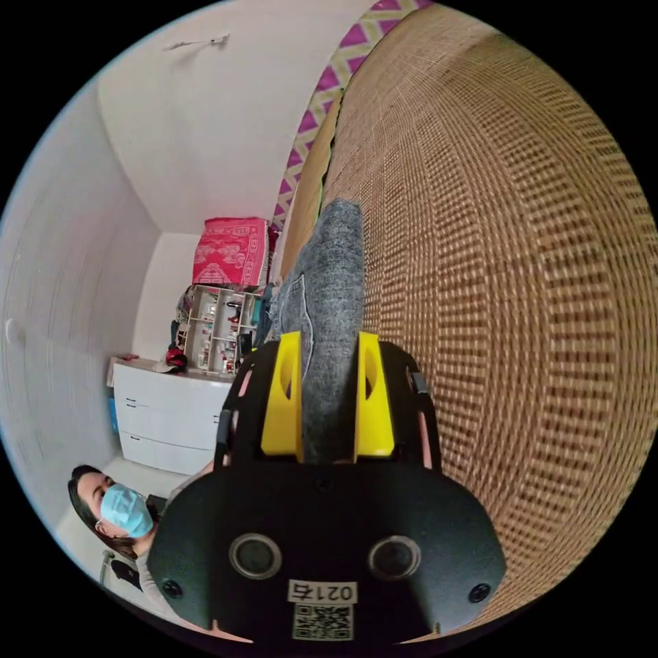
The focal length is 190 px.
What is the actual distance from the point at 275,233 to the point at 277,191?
0.66 m

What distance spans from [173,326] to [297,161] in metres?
2.49

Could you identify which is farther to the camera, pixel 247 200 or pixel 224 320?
pixel 224 320

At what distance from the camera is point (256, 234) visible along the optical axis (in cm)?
205.0

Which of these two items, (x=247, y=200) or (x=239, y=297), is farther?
(x=239, y=297)

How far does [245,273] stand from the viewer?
2.09m

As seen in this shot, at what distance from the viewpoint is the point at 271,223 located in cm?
211.1

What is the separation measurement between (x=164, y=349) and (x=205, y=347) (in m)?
0.72

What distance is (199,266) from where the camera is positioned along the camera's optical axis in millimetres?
2010

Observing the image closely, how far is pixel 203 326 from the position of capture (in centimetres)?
230.1

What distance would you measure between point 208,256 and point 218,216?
1.754 ft

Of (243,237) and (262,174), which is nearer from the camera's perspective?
(262,174)

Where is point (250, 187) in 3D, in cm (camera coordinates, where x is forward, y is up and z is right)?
(151.2, 147.9, -82.2)

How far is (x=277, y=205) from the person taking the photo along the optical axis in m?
1.80

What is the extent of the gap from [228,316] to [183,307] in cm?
64.9

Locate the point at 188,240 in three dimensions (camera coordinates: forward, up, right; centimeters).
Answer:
(221.1, 141.0, -215.0)

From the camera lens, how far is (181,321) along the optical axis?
212.8 centimetres

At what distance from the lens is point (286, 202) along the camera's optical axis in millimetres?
1735

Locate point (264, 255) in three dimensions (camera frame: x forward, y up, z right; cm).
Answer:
(209.5, 93.6, -79.5)

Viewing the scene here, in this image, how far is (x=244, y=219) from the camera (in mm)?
2002

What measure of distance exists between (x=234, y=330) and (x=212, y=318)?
34.0cm
